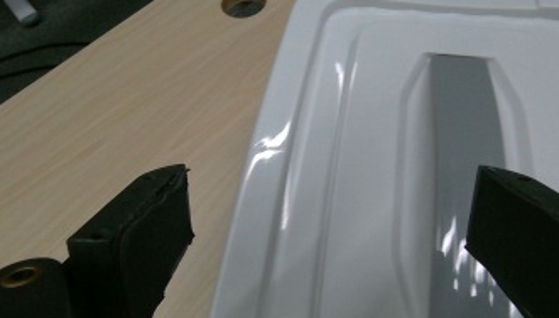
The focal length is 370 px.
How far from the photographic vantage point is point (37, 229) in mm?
299

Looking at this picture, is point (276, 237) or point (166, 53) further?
point (166, 53)

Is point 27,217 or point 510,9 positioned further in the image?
point 27,217

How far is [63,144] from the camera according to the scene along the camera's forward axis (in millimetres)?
338

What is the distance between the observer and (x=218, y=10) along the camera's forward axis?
0.405 meters

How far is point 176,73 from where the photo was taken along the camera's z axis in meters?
0.366

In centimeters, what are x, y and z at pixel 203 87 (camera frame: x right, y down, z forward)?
(-7.1, -6.8, 35.3)

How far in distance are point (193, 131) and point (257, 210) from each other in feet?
0.633

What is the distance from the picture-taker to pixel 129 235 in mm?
67

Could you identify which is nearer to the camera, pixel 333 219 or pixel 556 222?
pixel 556 222

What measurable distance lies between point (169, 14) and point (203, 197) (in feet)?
0.748

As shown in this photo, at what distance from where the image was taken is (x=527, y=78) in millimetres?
186

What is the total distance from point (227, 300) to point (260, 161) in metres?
0.059

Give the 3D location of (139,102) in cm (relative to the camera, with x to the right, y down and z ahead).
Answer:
(-13.1, -5.3, 35.3)

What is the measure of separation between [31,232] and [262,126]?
0.240 meters

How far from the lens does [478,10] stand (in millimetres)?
199

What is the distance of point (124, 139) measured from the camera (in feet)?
1.094

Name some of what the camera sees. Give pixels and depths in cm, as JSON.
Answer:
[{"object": "lid", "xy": [379, 117], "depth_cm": 18.2}]
